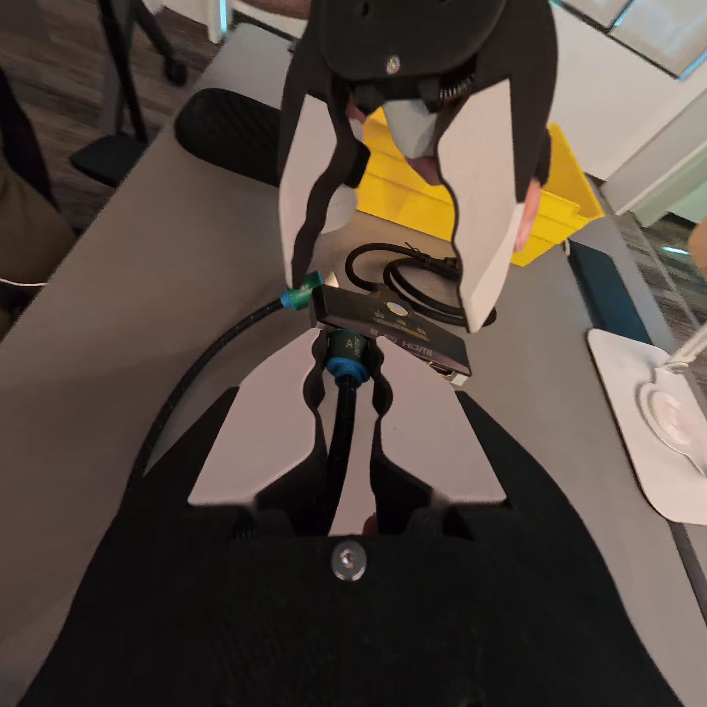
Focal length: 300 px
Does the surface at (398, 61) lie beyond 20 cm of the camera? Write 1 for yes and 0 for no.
0
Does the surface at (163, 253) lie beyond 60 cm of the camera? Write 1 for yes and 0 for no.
0
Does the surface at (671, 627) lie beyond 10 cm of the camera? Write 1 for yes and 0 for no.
1
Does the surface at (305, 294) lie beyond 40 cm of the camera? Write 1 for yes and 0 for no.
0
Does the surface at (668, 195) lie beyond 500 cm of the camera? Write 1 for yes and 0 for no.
0
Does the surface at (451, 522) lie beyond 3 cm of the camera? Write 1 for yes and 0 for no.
1
